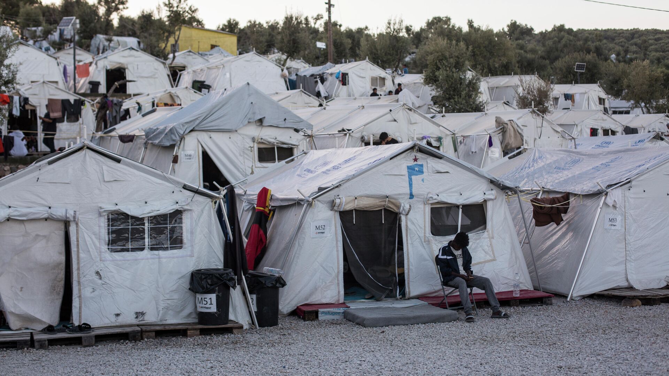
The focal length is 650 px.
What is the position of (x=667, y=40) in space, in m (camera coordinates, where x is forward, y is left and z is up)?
(76.44, -39.34, 17.45)

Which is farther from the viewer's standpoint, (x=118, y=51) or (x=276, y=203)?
(x=118, y=51)

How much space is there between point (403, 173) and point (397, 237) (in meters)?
1.01

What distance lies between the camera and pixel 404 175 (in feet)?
33.4

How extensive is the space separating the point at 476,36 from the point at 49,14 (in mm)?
34432

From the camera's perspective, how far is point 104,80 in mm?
31672

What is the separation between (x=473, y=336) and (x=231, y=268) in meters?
3.22

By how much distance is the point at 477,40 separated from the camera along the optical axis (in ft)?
153

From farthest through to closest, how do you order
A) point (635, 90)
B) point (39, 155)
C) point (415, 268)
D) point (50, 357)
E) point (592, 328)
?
point (635, 90) → point (39, 155) → point (415, 268) → point (592, 328) → point (50, 357)

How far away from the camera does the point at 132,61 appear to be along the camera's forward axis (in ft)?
105

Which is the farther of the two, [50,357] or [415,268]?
[415,268]

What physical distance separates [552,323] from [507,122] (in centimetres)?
1348

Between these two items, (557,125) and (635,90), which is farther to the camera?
(635,90)

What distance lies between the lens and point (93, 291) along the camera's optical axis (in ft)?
26.3

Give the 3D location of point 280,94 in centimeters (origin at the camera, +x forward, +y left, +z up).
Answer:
(2698, 226, 391)

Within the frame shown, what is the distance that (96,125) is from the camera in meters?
22.4

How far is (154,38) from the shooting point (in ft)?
141

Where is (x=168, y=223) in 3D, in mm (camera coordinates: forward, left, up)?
(8453, 2172, -463)

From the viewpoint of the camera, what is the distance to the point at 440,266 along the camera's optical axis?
948 centimetres

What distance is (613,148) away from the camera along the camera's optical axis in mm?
12305

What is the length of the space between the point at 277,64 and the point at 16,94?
13765 mm

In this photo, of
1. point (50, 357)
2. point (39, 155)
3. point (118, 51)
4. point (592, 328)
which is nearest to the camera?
point (50, 357)

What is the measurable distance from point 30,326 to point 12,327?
21 cm
